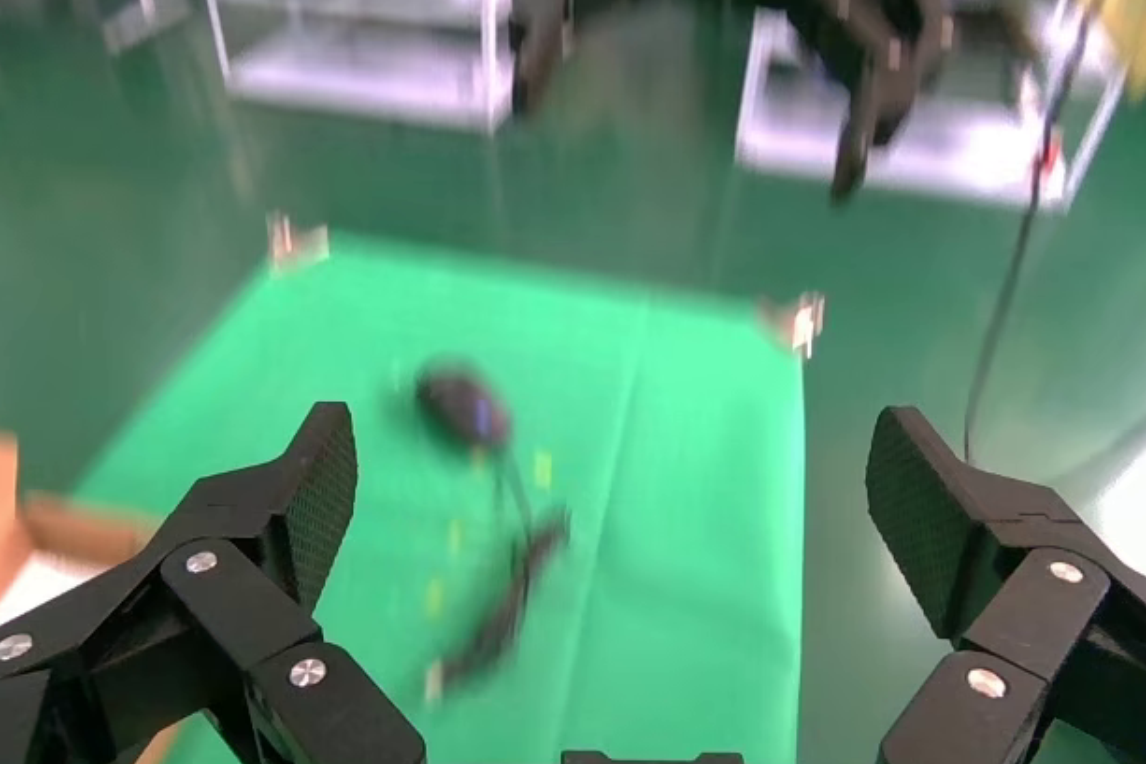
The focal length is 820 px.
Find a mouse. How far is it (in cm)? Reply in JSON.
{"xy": [458, 398], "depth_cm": 71.6}
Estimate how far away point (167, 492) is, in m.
0.655
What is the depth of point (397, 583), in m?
0.604
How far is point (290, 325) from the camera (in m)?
0.822
